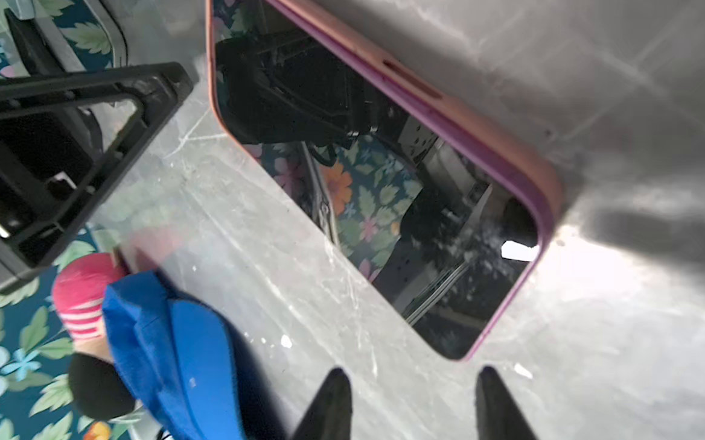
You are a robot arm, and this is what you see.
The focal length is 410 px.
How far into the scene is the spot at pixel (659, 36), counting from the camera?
7.3 centimeters

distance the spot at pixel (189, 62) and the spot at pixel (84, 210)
8.9 centimeters

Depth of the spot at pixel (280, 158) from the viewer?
15.7 centimeters

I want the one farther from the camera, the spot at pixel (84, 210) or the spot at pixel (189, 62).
the spot at pixel (189, 62)

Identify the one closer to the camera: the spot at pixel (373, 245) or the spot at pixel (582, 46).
the spot at pixel (582, 46)

